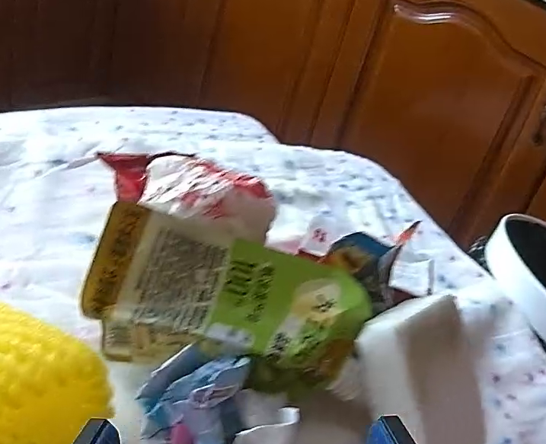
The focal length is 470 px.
Is the spot at <231, 295> more remote from the camera than the spot at <279, 152>? Return a boolean. Answer: False
Camera-to-crumpled wrapper at <220, 431> range (inches)? Answer: ~6 inches
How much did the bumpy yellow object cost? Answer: Can't tell from the photo.
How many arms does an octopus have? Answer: An octopus has eight arms.
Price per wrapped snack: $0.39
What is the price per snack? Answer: The price is $0.39 per snack.
How far do you reckon the crumpled wrapper at <220, 431> is from the spot at <90, 62> (inches)? Answer: ~61 inches
Camera distance of the spot at <90, 62> (inches)? Answer: ~57 inches
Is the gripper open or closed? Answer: The gripper is open.
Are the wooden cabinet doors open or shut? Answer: Shut
